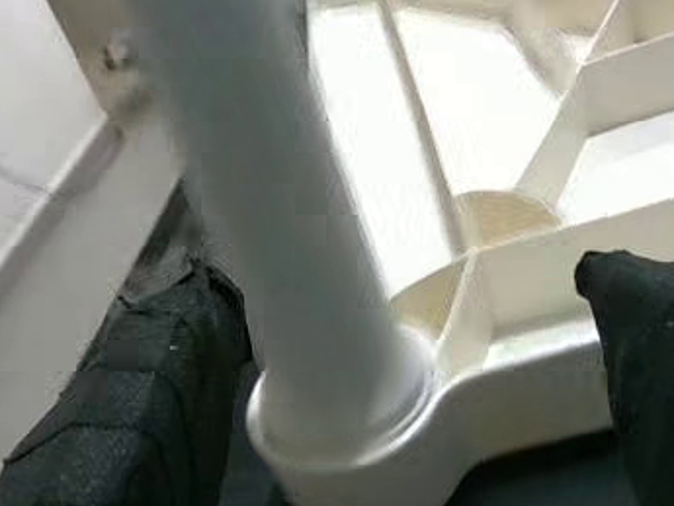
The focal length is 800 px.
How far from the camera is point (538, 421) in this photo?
178 millimetres

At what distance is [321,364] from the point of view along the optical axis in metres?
0.161

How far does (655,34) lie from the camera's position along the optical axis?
32.0 centimetres

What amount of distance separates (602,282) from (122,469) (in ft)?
0.217

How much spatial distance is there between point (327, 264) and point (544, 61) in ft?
0.731

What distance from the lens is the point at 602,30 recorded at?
0.297m

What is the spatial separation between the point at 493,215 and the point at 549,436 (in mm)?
77

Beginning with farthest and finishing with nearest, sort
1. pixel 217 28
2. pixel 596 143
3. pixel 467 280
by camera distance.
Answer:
1. pixel 596 143
2. pixel 467 280
3. pixel 217 28

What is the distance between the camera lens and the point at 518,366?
17.2 cm

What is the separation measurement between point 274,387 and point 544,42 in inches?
9.18

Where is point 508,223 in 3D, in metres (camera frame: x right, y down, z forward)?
(0.051, -0.009, 0.232)

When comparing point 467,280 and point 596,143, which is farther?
point 596,143

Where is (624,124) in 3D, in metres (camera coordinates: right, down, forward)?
(0.104, -0.047, 0.279)

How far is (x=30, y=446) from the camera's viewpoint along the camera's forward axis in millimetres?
69

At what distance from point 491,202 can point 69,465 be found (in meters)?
0.186

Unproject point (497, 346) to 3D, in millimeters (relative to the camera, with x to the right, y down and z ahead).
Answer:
(40, 23, 199)

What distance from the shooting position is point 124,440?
68 mm

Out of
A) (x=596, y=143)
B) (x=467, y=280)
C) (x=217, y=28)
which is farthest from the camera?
(x=596, y=143)

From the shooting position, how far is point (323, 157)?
0.143m

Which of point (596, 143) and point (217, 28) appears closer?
point (217, 28)

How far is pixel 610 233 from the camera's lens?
0.623 feet

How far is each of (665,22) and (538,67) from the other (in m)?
0.055
